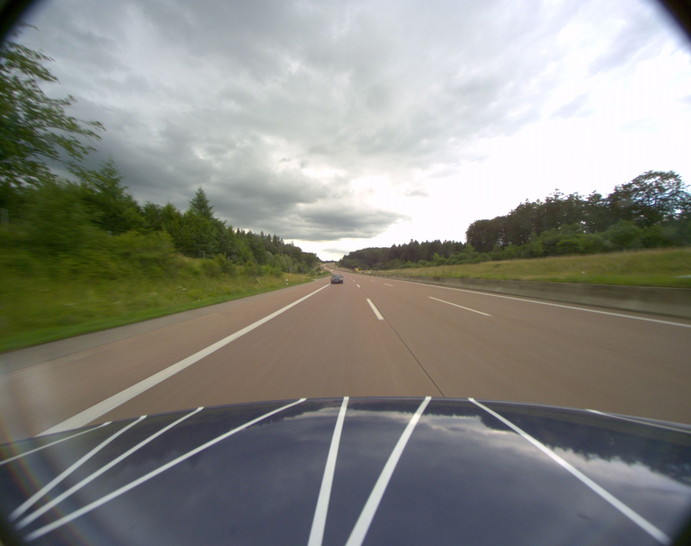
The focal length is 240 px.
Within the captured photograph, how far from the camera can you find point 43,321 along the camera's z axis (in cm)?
810

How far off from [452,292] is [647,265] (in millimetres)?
28540

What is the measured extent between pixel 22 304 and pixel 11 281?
1.57 meters

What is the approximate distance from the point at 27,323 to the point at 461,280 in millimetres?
23443

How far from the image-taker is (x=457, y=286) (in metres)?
20.8

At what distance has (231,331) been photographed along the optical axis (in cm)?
730

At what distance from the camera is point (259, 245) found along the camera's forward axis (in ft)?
179

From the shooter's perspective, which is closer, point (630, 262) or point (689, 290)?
point (689, 290)

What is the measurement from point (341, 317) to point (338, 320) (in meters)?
0.41

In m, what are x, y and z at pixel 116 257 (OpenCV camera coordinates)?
(-13.33, -1.06, 14.04)

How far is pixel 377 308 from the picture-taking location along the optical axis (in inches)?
435

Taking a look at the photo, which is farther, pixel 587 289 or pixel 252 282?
pixel 252 282

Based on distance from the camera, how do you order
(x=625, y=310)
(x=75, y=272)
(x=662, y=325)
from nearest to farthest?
(x=662, y=325) < (x=625, y=310) < (x=75, y=272)

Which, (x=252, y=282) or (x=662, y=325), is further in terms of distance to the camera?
(x=252, y=282)

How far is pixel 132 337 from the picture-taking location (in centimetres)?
691

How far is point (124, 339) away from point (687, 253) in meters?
47.7

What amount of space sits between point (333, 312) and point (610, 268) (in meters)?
39.8

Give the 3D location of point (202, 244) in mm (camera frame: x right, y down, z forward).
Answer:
(-20009, -4308, 33639)

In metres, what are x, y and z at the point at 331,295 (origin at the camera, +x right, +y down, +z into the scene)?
(-1.09, 1.44, 17.66)

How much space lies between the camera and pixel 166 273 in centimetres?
1706

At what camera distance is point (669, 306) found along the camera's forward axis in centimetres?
699

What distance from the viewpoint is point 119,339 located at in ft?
22.2

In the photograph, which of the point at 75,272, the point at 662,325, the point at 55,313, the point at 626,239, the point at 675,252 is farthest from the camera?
the point at 626,239
